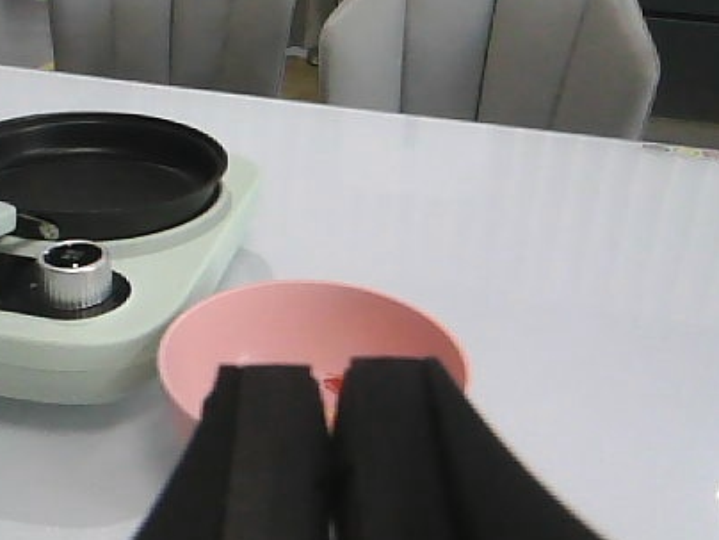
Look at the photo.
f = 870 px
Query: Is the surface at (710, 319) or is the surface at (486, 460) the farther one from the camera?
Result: The surface at (710, 319) is the more distant one.
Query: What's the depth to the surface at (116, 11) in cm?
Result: Its depth is about 168.9 centimetres.
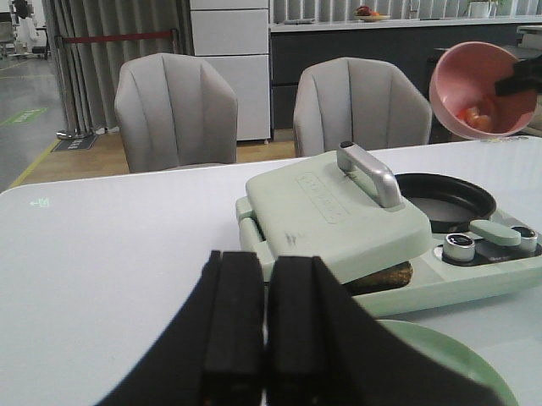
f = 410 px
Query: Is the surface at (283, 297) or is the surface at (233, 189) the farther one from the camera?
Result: The surface at (233, 189) is the more distant one.
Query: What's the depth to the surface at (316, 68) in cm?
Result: Its depth is about 144.7 centimetres.
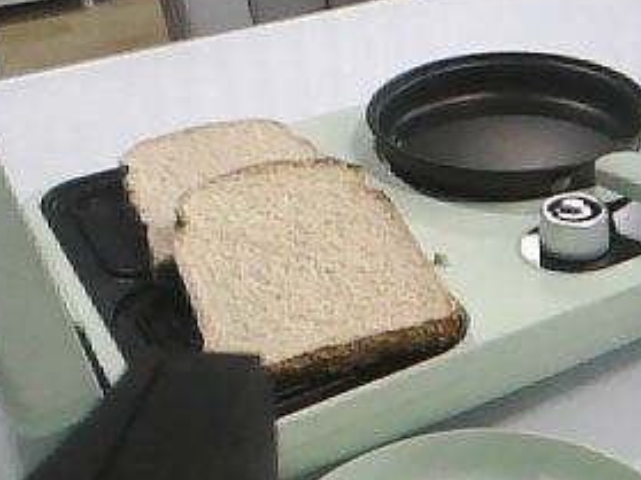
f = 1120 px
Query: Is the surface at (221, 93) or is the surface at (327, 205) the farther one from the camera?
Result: The surface at (221, 93) is the more distant one.
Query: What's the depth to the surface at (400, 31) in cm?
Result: Its depth is about 96.8 centimetres.
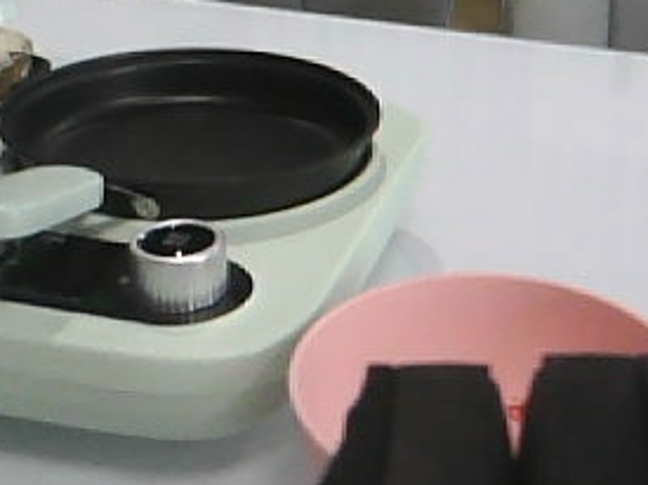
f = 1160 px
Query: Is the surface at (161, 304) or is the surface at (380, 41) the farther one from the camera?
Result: The surface at (380, 41) is the more distant one.
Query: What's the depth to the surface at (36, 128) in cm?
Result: Its depth is about 53.5 centimetres.
